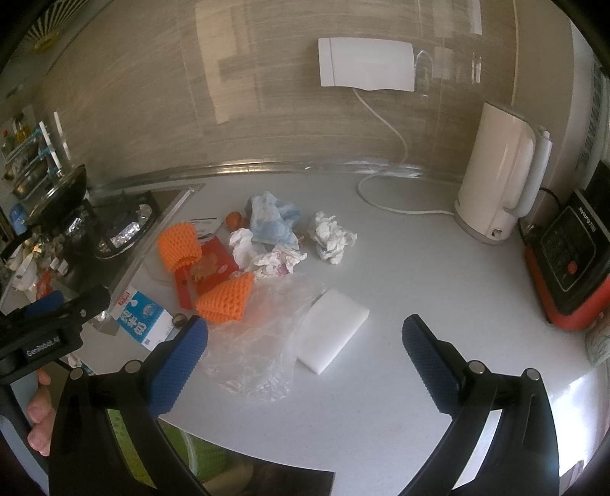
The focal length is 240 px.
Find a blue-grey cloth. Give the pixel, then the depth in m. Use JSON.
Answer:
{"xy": [272, 221], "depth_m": 0.348}

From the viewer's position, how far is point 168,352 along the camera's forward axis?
0.07m

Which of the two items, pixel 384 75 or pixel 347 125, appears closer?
pixel 384 75

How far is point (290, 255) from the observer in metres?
0.31

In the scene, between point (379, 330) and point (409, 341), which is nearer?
point (409, 341)

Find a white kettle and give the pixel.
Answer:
[503,183]

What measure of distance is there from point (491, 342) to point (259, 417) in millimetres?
318

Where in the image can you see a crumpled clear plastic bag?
[256,343]

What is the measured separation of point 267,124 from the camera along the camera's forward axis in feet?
1.64

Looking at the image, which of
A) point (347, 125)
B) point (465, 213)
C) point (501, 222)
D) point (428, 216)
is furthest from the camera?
point (347, 125)

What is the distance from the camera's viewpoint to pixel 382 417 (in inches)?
7.89

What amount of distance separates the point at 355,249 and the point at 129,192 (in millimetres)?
784

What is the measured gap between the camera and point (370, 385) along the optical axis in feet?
0.75

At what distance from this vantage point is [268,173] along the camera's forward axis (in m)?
0.58

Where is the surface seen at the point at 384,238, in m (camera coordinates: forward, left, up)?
(0.386, -0.137, 0.022)

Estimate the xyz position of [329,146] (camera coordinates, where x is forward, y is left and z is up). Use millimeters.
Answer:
(520, -60, 250)

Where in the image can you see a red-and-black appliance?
(567, 263)

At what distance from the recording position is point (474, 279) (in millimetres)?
308

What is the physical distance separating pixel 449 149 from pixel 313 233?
0.40 m

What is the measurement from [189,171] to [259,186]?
26.8 cm

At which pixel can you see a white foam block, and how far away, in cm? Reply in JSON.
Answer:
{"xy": [331, 332], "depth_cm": 27.2}

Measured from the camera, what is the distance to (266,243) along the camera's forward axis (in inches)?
14.06
